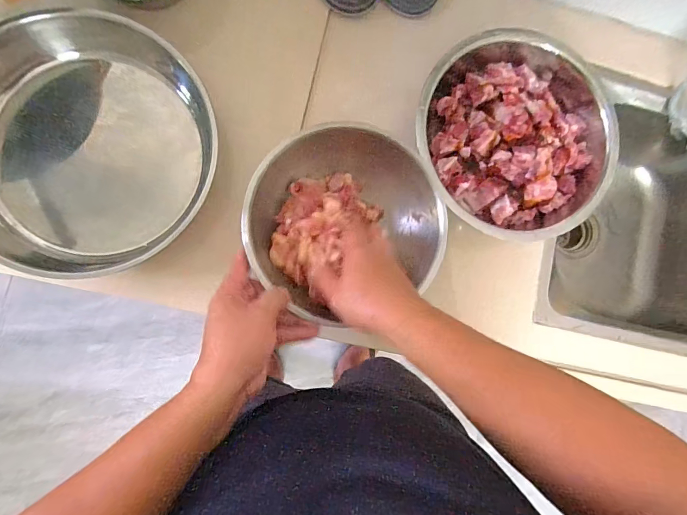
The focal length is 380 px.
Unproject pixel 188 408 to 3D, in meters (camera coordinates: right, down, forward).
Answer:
(-0.123, 0.120, 0.303)

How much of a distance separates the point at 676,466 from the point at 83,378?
146.2 centimetres

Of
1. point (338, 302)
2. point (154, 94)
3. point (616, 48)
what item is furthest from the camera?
point (616, 48)

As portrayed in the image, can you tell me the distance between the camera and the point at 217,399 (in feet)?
1.017

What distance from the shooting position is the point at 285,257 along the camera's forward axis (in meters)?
0.440

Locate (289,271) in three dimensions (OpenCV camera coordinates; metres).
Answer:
(-0.063, 0.017, 0.443)

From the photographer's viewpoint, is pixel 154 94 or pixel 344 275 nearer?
pixel 344 275

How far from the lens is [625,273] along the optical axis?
760 millimetres

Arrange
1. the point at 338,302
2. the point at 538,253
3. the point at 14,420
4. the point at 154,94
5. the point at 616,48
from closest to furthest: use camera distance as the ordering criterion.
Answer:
1. the point at 338,302
2. the point at 154,94
3. the point at 538,253
4. the point at 616,48
5. the point at 14,420

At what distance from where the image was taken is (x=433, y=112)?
0.511m

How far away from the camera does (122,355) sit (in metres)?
1.265

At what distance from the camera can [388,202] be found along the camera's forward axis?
1.628 ft

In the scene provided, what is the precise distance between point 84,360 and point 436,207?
1298 millimetres

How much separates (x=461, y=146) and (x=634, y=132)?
0.507 meters

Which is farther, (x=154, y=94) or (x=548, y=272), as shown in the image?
(x=548, y=272)

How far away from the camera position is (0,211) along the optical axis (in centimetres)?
43.8

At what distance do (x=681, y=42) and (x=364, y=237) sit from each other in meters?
0.569

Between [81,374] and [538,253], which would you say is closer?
[538,253]

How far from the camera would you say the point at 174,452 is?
293mm

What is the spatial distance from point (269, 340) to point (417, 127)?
299mm

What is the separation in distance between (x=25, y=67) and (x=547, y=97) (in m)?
0.650

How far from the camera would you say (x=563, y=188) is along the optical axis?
49.8 centimetres

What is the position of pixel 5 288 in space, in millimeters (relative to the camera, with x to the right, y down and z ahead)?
(-1044, 96, 1172)
